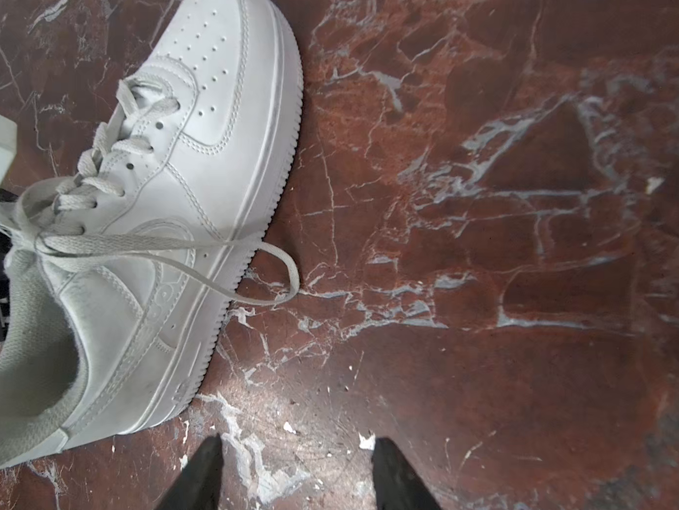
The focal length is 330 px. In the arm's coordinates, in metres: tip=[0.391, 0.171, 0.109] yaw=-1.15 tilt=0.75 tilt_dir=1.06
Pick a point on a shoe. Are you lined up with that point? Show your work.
Shoe: at (160, 231)
Going straight down, the gripper lands at: (378, 380)
Error right in the image: about -0.095 m
Error up in the image: about 0.074 m
Image right, in the arm's axes = (cos(yaw), sin(yaw)) = (cos(-1.15), sin(-1.15)) = (0.408, -0.913)
Image up, in the arm's axes = (-sin(yaw), cos(yaw)) = (0.913, 0.408)
Move = error right * image right + error up * image up = -0.095 * (0.408, -0.913) + 0.074 * (0.913, 0.408) = (0.029, 0.117) m
New position = tip + move = (0.391, 0.171) + (0.029, 0.117) = (0.420, 0.288) m
Distance to move = sqrt(0.029^2 + 0.117^2) = 0.121 m
Lined up (within 0.02 m)? 0.121 >= 0.02, so no
